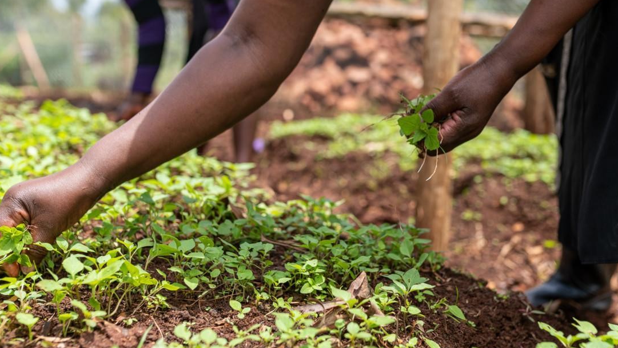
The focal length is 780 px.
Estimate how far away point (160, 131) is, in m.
1.543
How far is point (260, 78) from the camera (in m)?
1.628
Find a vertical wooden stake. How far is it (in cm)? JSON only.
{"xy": [433, 80], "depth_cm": 233.5}
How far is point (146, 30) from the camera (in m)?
2.681
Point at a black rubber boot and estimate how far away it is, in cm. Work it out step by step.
Pixel: (575, 285)
Edges: (525, 291), (608, 281)
Size in the image = √((608 - 525)² + (291 - 281)²) = 84 px
Real size ≈ 22.1 cm
Depth = focal length · real size / size in the image = 780 · 22.1 / 84 = 205.2 cm
